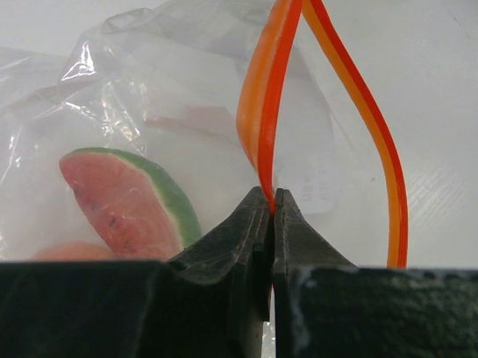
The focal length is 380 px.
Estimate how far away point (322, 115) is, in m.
0.37
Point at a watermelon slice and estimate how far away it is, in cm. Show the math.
Location: (132, 200)
Opposite edges: (92, 224), (167, 172)
Apparent span = sqrt((167 - 92)^2 + (224 - 172)^2) = 91 px
True span ≈ 6.8 cm
Depth = focal length * true span / apparent span = 380 * 6.8 / 91 = 28.4 cm
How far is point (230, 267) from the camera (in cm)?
7.2
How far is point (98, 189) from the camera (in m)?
0.29
